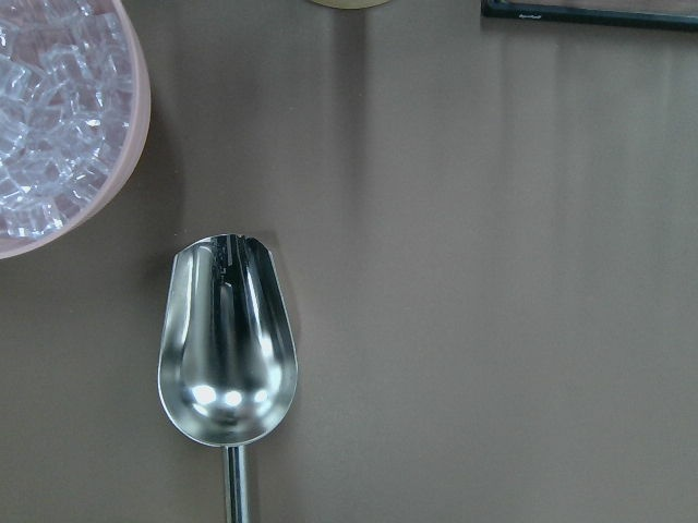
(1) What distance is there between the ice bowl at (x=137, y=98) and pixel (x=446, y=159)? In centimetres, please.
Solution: approx. 21.3 cm
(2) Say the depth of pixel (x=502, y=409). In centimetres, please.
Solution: approx. 39.7 cm
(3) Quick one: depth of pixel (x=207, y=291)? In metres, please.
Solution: approx. 0.358 m
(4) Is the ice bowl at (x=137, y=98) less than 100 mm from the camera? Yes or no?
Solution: no
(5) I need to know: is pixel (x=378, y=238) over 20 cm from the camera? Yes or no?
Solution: yes
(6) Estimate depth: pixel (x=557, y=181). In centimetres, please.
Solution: approx. 37.8 cm
